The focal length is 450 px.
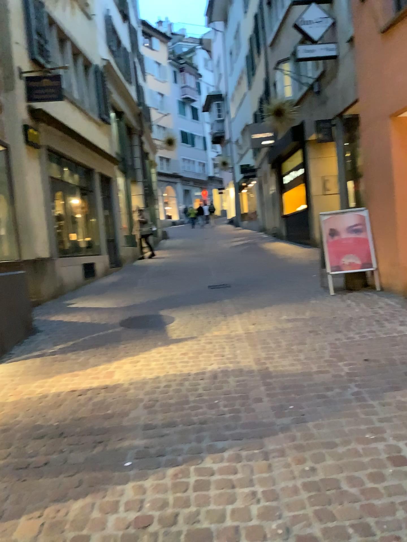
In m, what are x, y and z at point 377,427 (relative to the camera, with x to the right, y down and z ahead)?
(1.01, 0.94, 2.60)

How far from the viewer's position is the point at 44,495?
2.21 metres

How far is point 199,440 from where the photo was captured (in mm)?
2633

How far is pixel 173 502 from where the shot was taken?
2092mm

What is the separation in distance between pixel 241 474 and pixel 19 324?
11.1 ft

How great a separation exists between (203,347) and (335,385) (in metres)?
1.51

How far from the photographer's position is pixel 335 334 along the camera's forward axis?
4402 millimetres

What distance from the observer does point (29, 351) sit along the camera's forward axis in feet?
14.8

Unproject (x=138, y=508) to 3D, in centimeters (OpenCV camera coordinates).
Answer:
(-30, 111, 206)

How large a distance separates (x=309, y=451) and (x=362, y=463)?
11.0 inches

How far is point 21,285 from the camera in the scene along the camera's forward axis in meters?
4.88

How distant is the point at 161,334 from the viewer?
195 inches

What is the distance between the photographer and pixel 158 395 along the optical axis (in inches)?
130

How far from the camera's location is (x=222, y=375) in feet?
12.0

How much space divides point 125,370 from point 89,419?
35.1 inches

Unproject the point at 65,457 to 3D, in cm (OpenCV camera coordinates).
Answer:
(-78, 109, 255)

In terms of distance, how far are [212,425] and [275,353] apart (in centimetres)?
140
